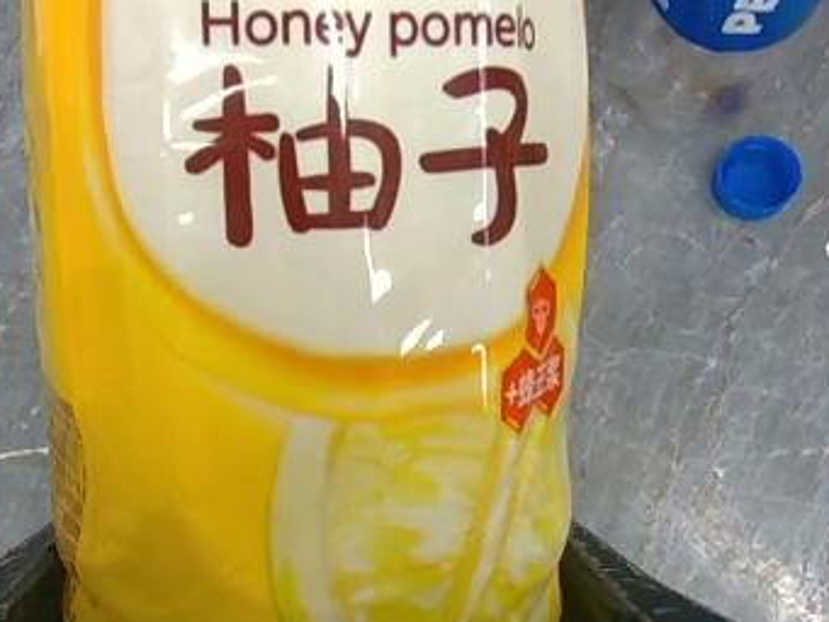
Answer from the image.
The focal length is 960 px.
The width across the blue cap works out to three centimetres.
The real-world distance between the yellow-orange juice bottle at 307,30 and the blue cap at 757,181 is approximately thirty-four centimetres.
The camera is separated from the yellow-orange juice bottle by eight centimetres.
